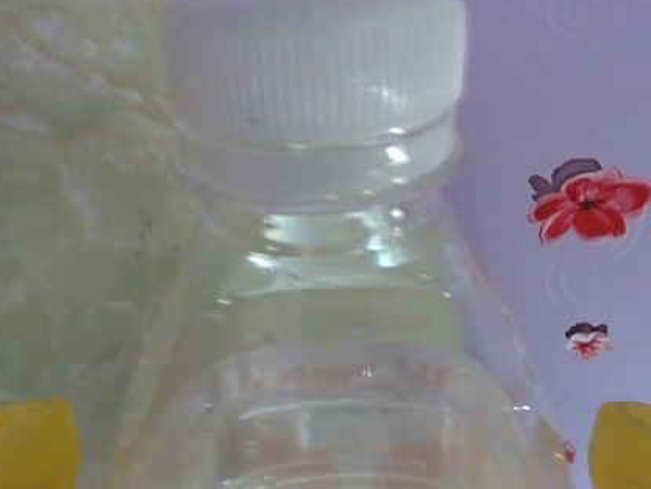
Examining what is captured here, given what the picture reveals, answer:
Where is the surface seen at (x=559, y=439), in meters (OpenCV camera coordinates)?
(0.248, 0.206, 0.662)

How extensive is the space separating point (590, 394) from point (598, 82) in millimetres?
317

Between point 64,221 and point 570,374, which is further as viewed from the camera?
point 570,374

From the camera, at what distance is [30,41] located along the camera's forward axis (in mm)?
312

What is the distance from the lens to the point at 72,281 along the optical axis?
30.3cm

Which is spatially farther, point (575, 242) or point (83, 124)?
point (575, 242)

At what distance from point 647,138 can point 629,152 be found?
0.065ft

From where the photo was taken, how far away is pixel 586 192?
0.614 meters

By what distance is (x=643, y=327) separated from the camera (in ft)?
1.972

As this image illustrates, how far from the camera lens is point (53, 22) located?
0.325m

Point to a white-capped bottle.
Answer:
(327, 342)

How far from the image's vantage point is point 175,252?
1.177 feet

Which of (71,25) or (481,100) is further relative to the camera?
(481,100)

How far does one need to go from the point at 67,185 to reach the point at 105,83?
6.9cm

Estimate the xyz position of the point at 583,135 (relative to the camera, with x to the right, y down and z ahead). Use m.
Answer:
(0.259, -0.110, 0.608)

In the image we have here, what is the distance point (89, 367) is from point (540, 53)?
53.0 cm

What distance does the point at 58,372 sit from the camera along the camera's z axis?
0.947ft

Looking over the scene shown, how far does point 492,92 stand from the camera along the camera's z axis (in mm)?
654
